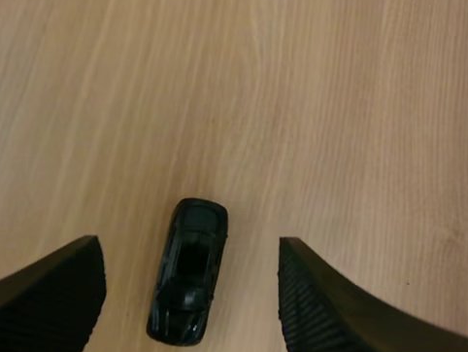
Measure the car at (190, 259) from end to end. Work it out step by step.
True span ≈ 6.6 cm
Opposite edges: (172, 344), (204, 201)
Apparent span = √((204 - 172)² + (344 - 201)²) = 147 px
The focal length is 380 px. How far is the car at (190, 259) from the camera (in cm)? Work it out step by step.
Depth = focal length × true span / apparent span = 380 × 6.6 / 147 = 17.1 cm
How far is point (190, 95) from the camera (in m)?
0.207
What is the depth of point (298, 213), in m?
0.206
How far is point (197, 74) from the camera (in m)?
0.210
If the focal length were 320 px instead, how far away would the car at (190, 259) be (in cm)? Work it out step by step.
Depth = focal length × true span / apparent span = 320 × 6.6 / 147 = 14.4 cm
